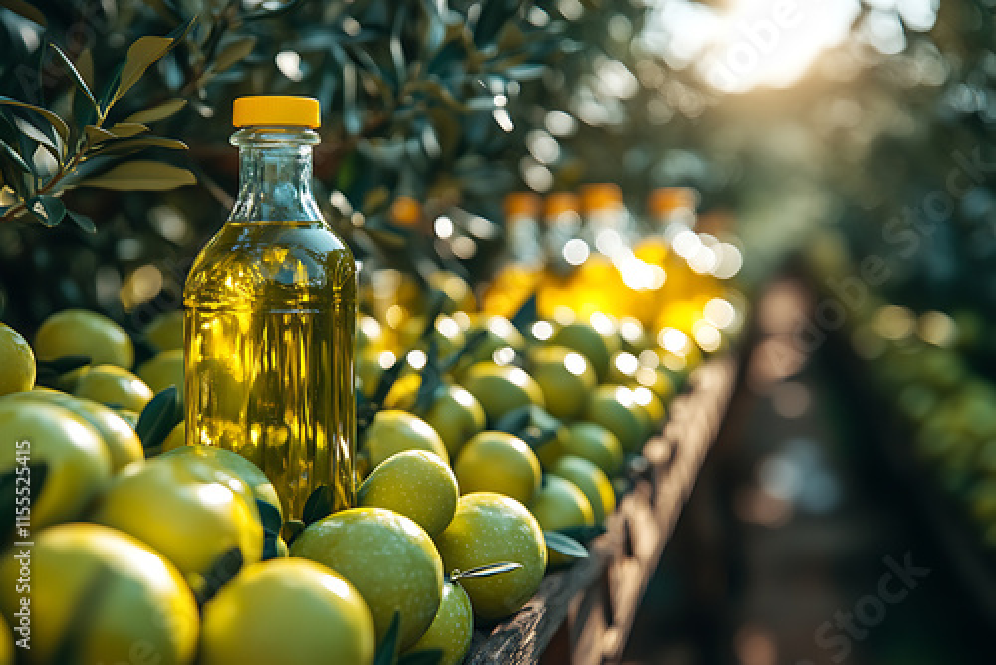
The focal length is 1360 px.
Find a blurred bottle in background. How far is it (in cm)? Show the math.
Position in the image: (516, 255)
Endpoints: (506, 315), (530, 194)
Apparent span = √((530 − 506)² + (315 − 194)²) = 123 px
True span ≈ 12.4 cm
Depth = focal length × true span ÷ apparent span = 1360 × 12.4 ÷ 123 = 137.1 cm
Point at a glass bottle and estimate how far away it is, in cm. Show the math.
Position in the image: (275, 315)
Endpoints: (267, 96), (287, 514)
Apparent span = √((287 − 267)² + (514 − 96)²) = 418 px
True span ≈ 18.6 cm
Depth = focal length × true span ÷ apparent span = 1360 × 18.6 ÷ 418 = 60.5 cm
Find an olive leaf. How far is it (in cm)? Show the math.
Position in the image: (142, 178)
Endpoints: (78, 186), (194, 176)
Apparent span = √((194 − 78)² + (186 − 176)²) = 116 px
True span ≈ 5.5 cm
Depth = focal length × true span ÷ apparent span = 1360 × 5.5 ÷ 116 = 64.5 cm
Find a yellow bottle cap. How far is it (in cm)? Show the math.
Position in the image: (275, 112)
Endpoints: (232, 112), (317, 112)
Apparent span = 317 − 232 = 85 px
True span ≈ 3.6 cm
Depth = focal length × true span ÷ apparent span = 1360 × 3.6 ÷ 85 = 57.6 cm
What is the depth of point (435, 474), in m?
0.620
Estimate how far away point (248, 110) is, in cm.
57.7
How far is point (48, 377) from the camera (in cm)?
67.0
